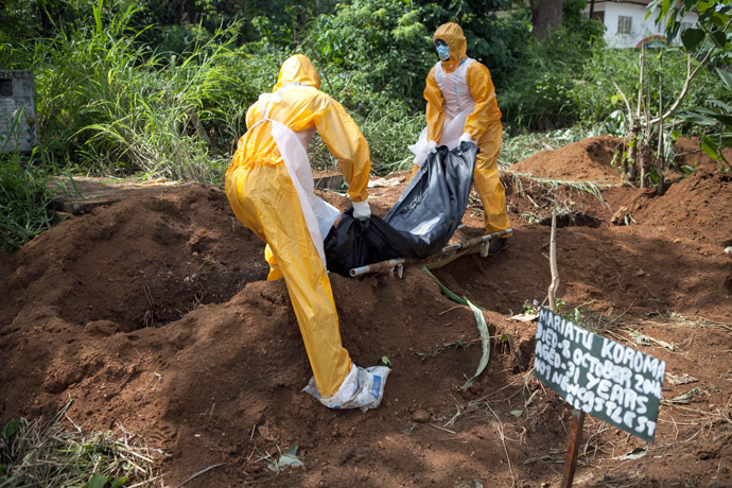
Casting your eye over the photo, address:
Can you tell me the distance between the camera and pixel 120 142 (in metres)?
6.09

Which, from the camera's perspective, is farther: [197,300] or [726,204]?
[726,204]

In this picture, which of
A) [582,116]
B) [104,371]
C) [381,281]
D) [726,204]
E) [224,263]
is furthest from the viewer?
[582,116]

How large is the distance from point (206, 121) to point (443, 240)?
3.97 m

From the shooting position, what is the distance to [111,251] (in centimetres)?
416

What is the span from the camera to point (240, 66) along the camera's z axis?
7.59 m

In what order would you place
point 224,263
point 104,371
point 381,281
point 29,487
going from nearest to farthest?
point 29,487 → point 104,371 → point 381,281 → point 224,263

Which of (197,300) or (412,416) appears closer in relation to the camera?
(412,416)

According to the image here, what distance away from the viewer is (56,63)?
20.8ft

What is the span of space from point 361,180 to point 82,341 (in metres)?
1.62

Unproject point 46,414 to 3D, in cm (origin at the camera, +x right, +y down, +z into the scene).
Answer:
(-144, 77, 276)

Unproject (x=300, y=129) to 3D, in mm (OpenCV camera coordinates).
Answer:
(-328, -573, 3080)

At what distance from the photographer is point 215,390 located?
9.41ft

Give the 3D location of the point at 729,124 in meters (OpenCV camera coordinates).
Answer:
(3.24, -1.06, 5.46)

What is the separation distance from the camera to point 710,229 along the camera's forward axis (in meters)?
5.54

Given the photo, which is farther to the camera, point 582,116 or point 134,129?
point 582,116

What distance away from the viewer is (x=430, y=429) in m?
2.96

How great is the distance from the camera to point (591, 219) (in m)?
6.29

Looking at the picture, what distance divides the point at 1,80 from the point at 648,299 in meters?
5.59

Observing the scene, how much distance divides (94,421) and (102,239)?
5.95 feet

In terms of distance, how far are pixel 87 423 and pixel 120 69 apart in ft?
14.7

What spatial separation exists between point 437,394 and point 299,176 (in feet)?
4.37

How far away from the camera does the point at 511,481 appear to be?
2596mm
